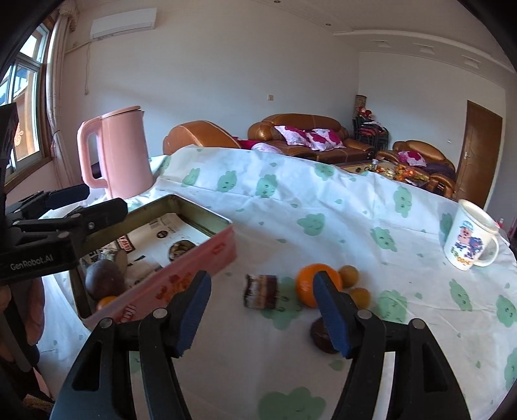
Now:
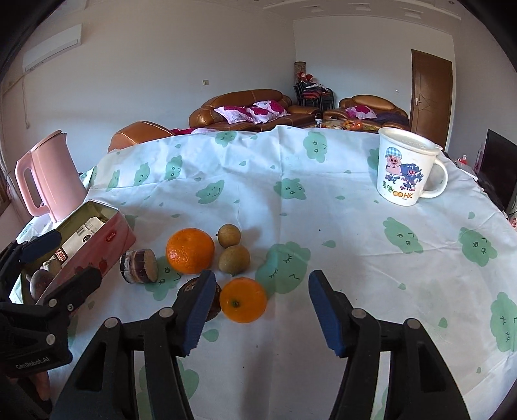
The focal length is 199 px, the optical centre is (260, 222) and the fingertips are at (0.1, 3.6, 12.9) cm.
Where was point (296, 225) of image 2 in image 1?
[395, 275]
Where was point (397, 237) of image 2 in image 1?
[457, 297]
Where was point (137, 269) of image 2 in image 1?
[266, 297]
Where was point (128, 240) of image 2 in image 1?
[231, 255]
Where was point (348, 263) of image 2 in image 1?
[429, 313]
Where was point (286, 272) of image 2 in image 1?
[394, 315]
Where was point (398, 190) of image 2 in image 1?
[462, 256]
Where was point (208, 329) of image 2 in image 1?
[335, 359]
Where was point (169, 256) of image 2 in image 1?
[300, 287]
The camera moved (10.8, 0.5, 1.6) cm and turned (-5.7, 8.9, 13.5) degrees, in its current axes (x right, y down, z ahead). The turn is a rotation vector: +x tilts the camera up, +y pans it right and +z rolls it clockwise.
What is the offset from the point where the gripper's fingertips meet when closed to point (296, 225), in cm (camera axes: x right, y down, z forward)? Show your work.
Match in image 1: (395, 275)
Lens distortion: too large to triangulate
Depth ≈ 22.0 cm
Right of the camera = (x − centre x) × depth / focal length = (296 − 260) × 22.0 / 199 = 4.0 cm
Down from the camera = (y − centre y) × depth / focal length = (225 − 222) × 22.0 / 199 = 0.3 cm
Offset = (right, down, depth) − fingertips = (4.0, 0.3, 22.0) − (0.1, 3.6, 12.9) = (3.9, -3.3, 9.1) cm
Is that point where the fingertips would close? no
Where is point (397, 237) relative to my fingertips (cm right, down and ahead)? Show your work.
Match in image 1: (457, 297)
Lens distortion: too large to triangulate
Depth ≈ 19.2 cm
Right of the camera ≈ 16.0 cm
Down from the camera ≈ 1.8 cm
Offset = (right, down, depth) − fingertips = (16.0, 1.8, 19.2) − (0.1, 3.6, 12.9) = (15.9, -1.8, 6.3) cm
Is that point where the fingertips would close? no
